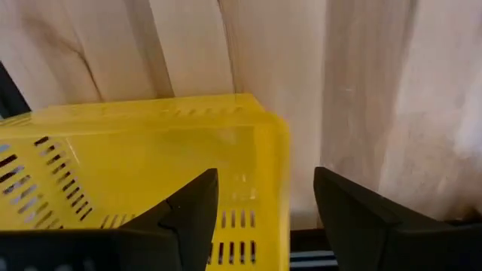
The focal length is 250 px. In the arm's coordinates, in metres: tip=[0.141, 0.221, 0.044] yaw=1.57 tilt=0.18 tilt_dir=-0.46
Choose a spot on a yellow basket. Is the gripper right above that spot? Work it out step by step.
Yellow basket: pixel (144, 165)
Spot straight below the gripper: (269, 119)
Gap right in the picture ≈ -0.091 m
Gap up in the picture ≈ -0.040 m
Picture right, in the arm's axes = (cos(yaw), sin(yaw)) = (cos(1.57), sin(1.57)) = (0.001, 1.000)
Picture up, in the arm's axes = (-sin(yaw), cos(yaw)) = (-1.000, 0.001)
Move = gap right · picture right + gap up · picture up = -0.091 · (0.001, 1.000) + (-0.040) · (-1.000, 0.001) = (0.040, -0.091) m
New position = tip + move = (0.141, 0.221) + (0.040, -0.091) = (0.181, 0.130) m
Distance to move = √(0.040² + (-0.091)²) = 0.099 m
Lined up (within 0.02 m)? 0.099 ≥ 0.02, so no
